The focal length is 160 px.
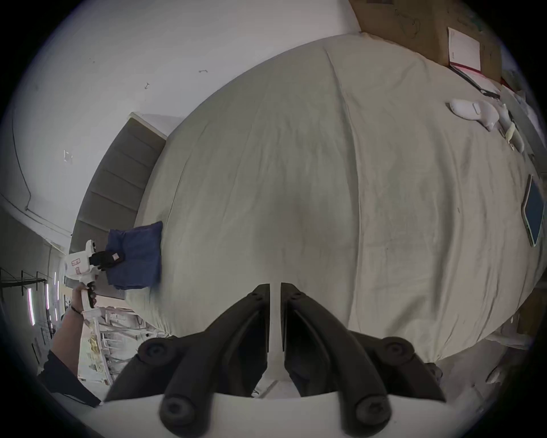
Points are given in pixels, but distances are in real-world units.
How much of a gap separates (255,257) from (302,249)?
0.07m

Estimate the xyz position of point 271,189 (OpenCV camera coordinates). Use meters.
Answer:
(-0.003, -0.047, 0.252)

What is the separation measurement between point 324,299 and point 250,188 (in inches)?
8.17

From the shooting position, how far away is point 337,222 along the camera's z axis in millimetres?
186

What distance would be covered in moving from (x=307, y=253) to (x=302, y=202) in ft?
0.23

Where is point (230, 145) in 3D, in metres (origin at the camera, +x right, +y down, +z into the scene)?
(-0.108, -0.184, 0.366)

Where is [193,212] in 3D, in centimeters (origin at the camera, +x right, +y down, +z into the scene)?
(-18.7, -1.7, 34.7)

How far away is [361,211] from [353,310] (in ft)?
0.38

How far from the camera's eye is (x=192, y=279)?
28.1 centimetres

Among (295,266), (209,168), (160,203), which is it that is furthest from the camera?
(160,203)

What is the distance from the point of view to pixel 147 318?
346 millimetres

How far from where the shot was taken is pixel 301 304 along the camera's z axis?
79 millimetres

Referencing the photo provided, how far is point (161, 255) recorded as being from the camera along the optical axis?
14.84 inches

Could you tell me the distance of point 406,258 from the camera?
134mm

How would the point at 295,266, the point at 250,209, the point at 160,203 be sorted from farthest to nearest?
the point at 160,203, the point at 250,209, the point at 295,266

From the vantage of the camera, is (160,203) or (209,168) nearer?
(209,168)

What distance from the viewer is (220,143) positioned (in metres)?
0.39

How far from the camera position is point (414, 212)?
0.14 meters

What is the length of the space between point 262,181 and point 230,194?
70 mm

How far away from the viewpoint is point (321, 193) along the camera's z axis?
20.8 cm

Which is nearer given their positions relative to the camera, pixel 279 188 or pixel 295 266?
pixel 295 266

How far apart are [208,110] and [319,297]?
0.84m

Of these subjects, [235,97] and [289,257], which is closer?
[289,257]
